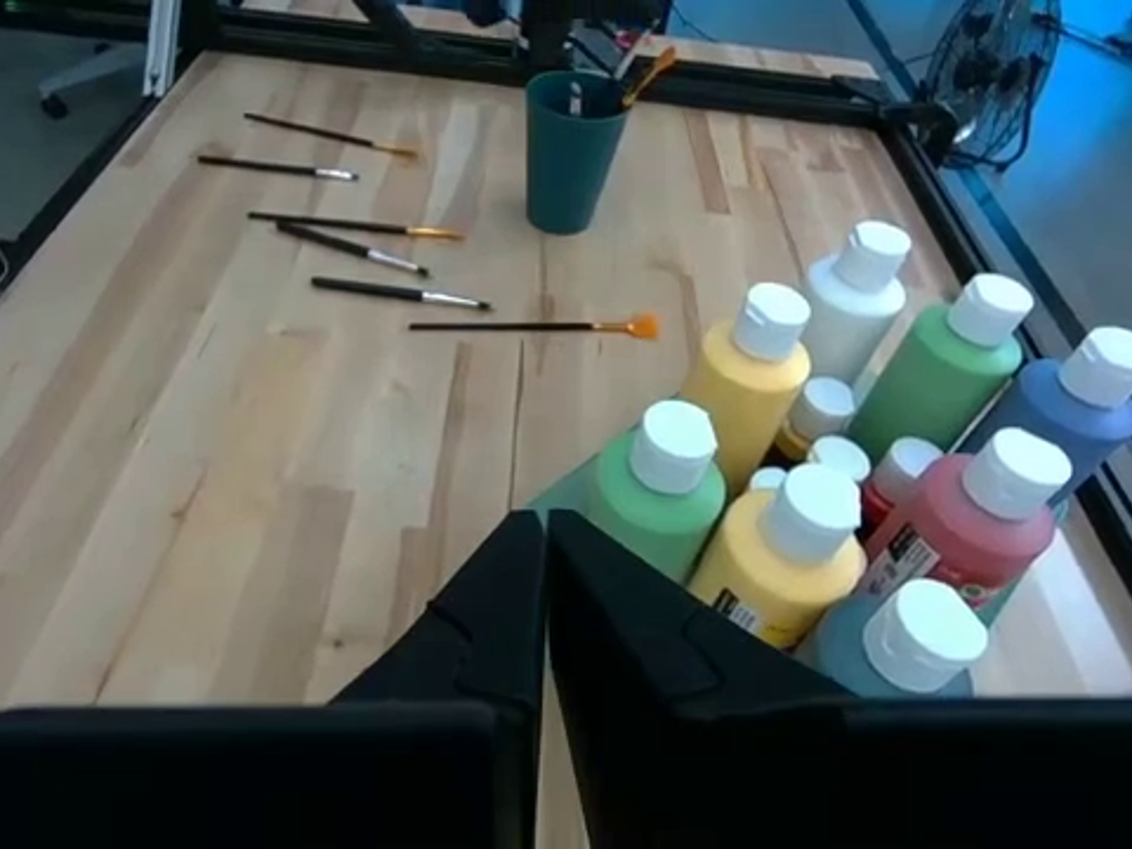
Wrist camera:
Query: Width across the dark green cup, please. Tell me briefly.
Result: Probably around 6.6 cm.
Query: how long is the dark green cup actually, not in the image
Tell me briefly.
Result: Maybe 12.0 cm.
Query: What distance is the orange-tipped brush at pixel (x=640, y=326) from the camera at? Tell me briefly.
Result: Close to 55.6 cm.
